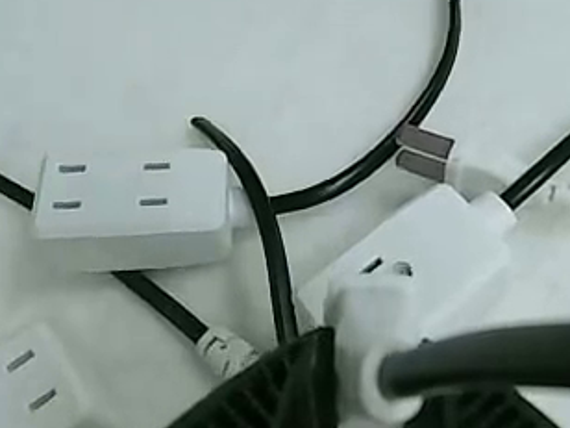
1. am i right that the surface at x=86, y=13 is further from camera than the surface at x=56, y=171
Yes.
2. Identify whichever of the surface at x=228, y=82 and the surface at x=424, y=267 lies farther from the camera.
Of the pair the surface at x=228, y=82 and the surface at x=424, y=267, the one farther out is the surface at x=228, y=82.
3. So is the surface at x=12, y=390 further from the camera than 30 centimetres, would you say?
No.
4. Estimate the real-world distance between the surface at x=424, y=267 and the outlet socket at x=417, y=256.
The outlet socket at x=417, y=256 lies at a distance from the surface at x=424, y=267 of about 0.4 centimetres.
5. What's the camera's distance to the outlet socket at x=417, y=256?
The distance between the camera and the outlet socket at x=417, y=256 comes out to 20.7 centimetres.
